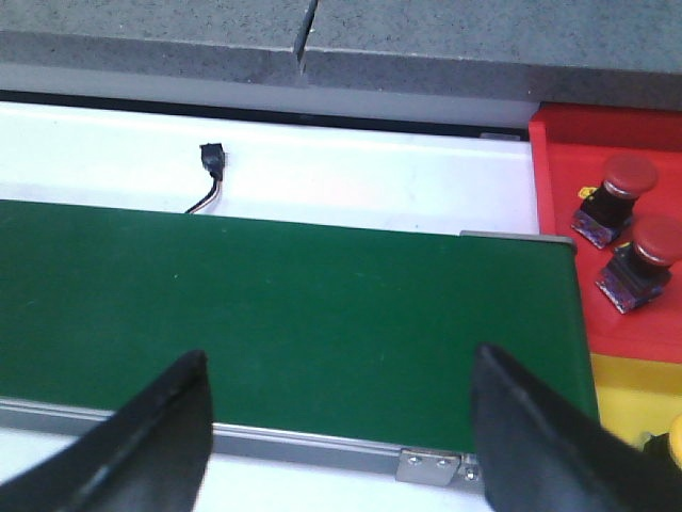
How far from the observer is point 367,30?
1.559 ft

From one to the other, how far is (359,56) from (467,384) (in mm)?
293

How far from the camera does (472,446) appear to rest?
0.289m

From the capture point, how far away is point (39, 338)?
0.334 m

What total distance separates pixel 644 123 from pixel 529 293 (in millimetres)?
254

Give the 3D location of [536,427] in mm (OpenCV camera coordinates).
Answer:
(31, 28, 82)

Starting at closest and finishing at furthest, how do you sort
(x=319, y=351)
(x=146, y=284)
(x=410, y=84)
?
1. (x=319, y=351)
2. (x=146, y=284)
3. (x=410, y=84)

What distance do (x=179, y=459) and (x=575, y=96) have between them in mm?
467

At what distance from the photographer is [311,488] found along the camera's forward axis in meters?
0.342

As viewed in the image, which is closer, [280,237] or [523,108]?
[280,237]

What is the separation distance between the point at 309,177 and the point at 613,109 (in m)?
0.282

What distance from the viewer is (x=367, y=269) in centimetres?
35.6

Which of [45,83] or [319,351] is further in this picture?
[45,83]

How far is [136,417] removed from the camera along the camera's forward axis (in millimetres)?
84

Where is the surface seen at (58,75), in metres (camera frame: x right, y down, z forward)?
(-0.283, -0.171, 0.536)

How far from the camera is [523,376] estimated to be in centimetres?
9.8

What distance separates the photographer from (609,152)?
1.664 feet

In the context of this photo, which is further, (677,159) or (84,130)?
(84,130)

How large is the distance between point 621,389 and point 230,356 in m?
0.272

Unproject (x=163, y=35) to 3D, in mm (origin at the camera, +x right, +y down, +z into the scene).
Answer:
(-157, -188, 478)

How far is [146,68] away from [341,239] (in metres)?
0.280

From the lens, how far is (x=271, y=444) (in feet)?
1.016

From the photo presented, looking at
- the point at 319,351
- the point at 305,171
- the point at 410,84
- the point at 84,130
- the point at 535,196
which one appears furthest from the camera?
the point at 84,130
